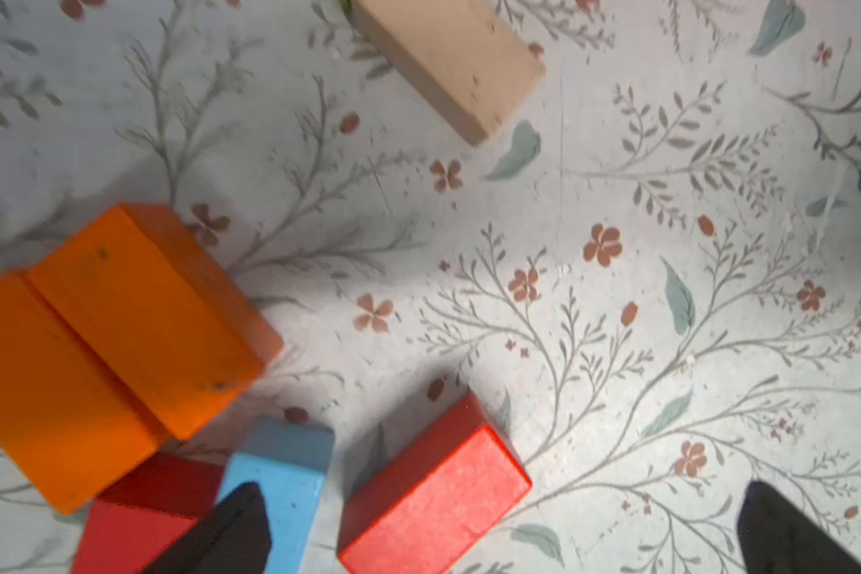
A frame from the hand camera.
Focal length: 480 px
To be level with the light-blue wooden block at (290, 473), the gripper must still advance 3.6 cm.
The lateral shift required before the jaws line up with the light-blue wooden block at (290, 473) is 6.3 cm to the left.
